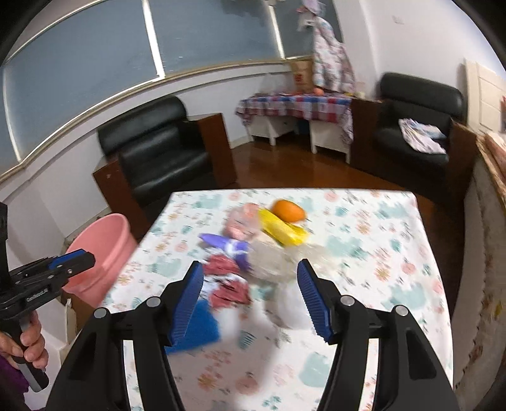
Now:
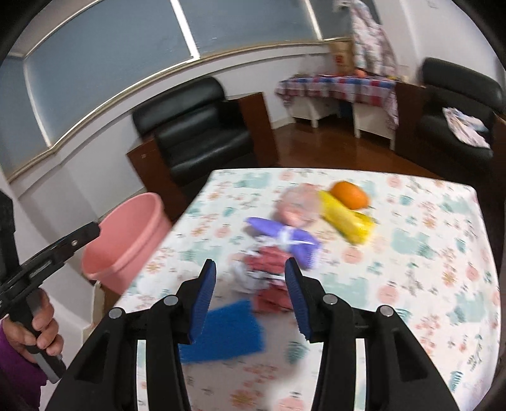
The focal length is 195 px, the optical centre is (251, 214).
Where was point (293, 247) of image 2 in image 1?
[236, 256]
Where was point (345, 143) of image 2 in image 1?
[302, 159]
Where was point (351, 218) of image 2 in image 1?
[285, 230]
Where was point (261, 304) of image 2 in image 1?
[214, 302]
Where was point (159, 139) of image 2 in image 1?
[123, 159]
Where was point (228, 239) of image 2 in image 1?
[186, 252]
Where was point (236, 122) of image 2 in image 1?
[196, 142]
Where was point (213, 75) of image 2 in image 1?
[177, 94]
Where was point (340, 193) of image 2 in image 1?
[279, 210]
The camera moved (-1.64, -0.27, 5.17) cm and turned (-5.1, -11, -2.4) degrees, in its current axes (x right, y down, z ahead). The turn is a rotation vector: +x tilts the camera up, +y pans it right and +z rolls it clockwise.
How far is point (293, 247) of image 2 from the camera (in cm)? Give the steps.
Match in image 1: (236, 256)
Lens distortion: small
With the camera's turn undone = (236, 256) rotated by (5.1, 11, 2.4) degrees = (272, 238)
Disparity in x = 272 - 293 = -21 px
Pixels from centre = 272 - 251 = 21 px
Depth = (focal length · move right - pixels from centre · move ahead) / disparity = (195 · (-1.64) - 21 · 5.17) / (-21) = (-319.8 - 108.57) / (-21) = -428.37 / (-21) = 20.4 cm
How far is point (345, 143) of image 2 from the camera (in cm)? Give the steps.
Match in image 1: (302, 159)
Lens distortion: too large to triangulate
Depth by eye ≈ 138.0 cm
